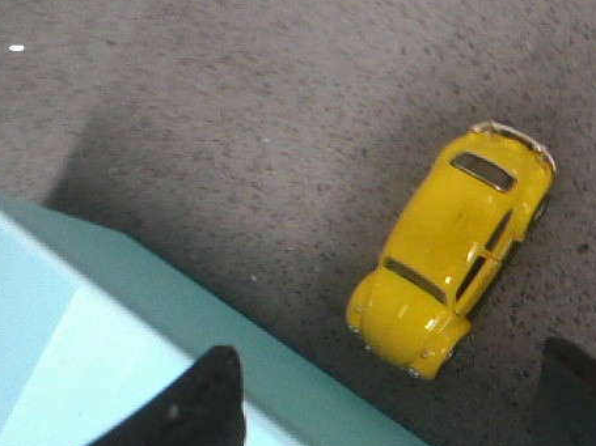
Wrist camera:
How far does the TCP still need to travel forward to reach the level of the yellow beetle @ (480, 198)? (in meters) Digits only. 0.126
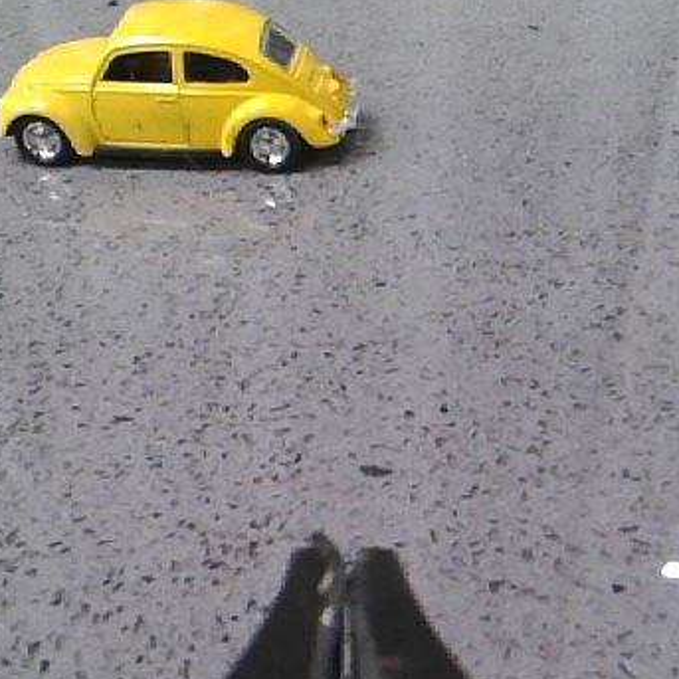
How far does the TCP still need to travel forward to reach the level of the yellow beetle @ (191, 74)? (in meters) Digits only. 0.197
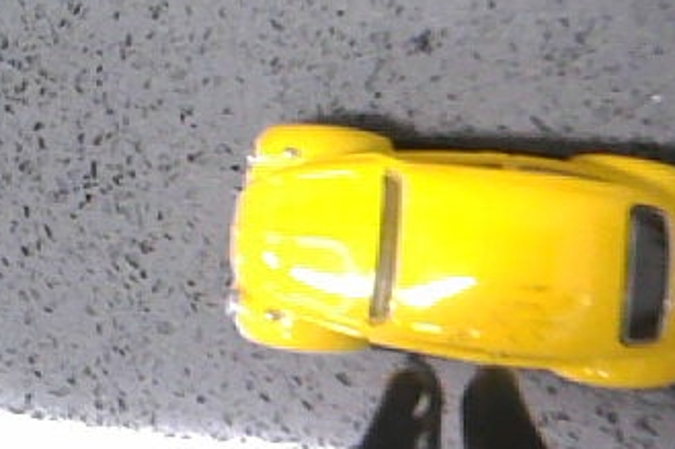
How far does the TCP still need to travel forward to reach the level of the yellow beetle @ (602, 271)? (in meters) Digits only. 0.074
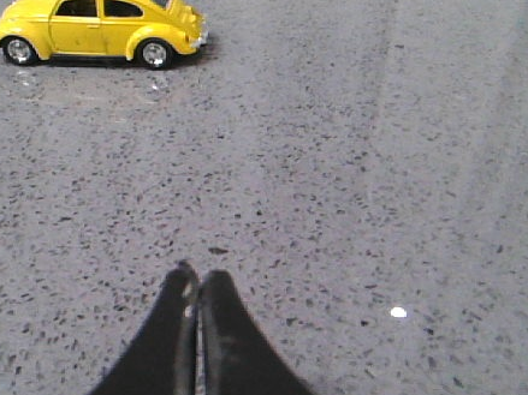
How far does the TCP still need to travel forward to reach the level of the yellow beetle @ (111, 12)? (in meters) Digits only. 0.197
